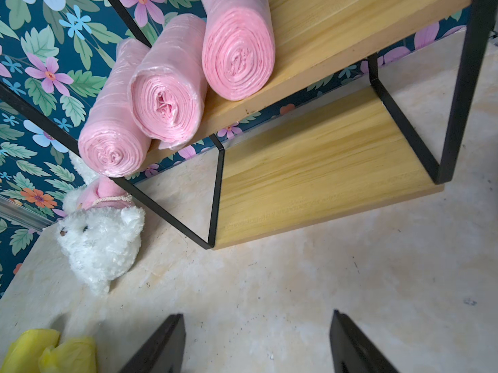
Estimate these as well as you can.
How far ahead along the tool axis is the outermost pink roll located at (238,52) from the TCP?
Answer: 3.8 in
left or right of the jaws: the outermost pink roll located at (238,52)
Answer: left
